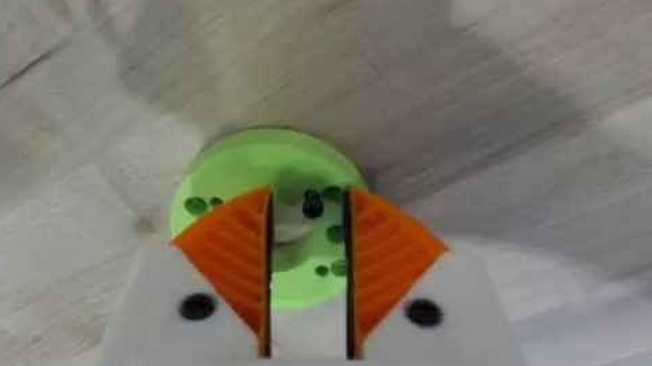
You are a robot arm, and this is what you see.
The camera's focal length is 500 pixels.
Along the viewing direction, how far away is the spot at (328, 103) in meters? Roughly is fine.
0.20 meters
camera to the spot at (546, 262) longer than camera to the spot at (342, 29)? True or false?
True
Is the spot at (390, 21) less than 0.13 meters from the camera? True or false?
False
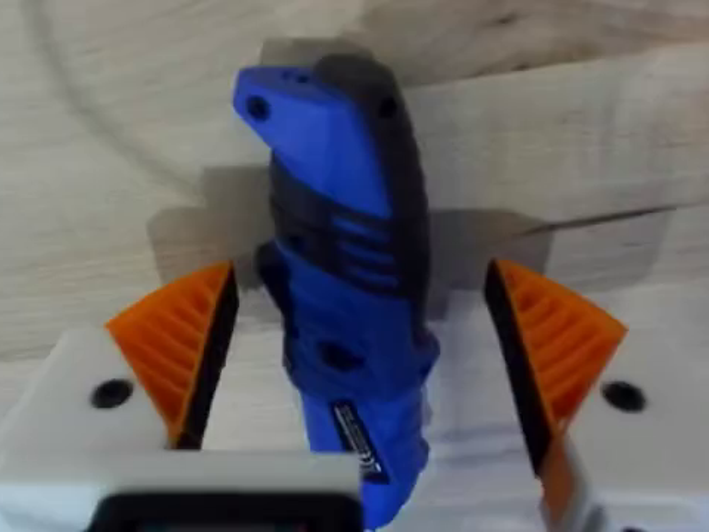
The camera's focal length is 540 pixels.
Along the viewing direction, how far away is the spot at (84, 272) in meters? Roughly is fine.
0.21 meters
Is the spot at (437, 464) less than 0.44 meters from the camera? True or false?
True
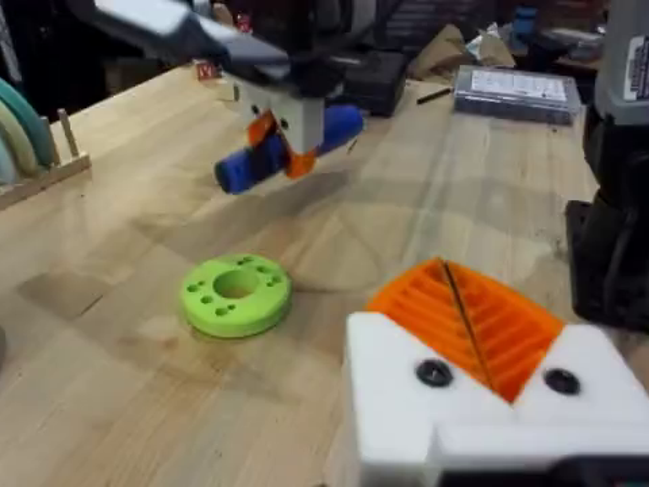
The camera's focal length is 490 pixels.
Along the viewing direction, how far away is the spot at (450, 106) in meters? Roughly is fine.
0.84 meters
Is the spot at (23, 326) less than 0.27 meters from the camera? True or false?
False
